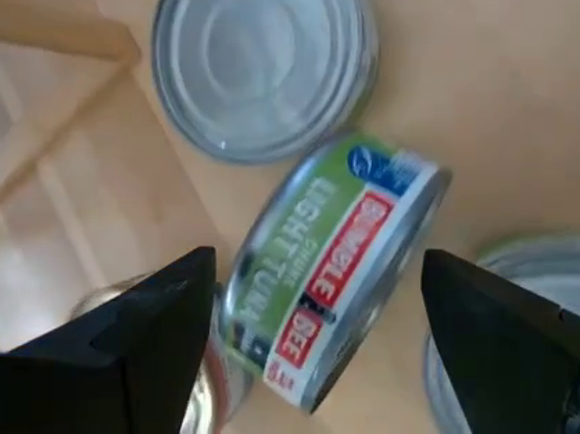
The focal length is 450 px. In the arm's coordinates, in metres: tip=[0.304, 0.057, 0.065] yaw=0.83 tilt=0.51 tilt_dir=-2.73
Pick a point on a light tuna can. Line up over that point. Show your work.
Light tuna can: at (325, 275)
Spot straight below the gripper: (321, 267)
Offset right in the picture ~ 0.002 m
Offset up in the picture ~ -0.001 m
Picture right, in the arm's axes = (cos(yaw), sin(yaw)) = (cos(0.83), sin(0.83)) = (0.675, 0.738)
Picture up, in the arm's axes = (-sin(yaw), cos(yaw)) = (-0.738, 0.675)
Move = offset right * picture right + offset up * picture up = 0.002 * (0.675, 0.738) + (-0.001) * (-0.738, 0.675) = (0.002, 0.001) m
New position = tip + move = (0.304, 0.057) + (0.002, 0.001) = (0.306, 0.058) m
Distance to move = sqrt(0.002**2 + 0.001**2) = 0.002 m
Already lined up (within 0.02 m)? 0.002 < 0.02, so yes
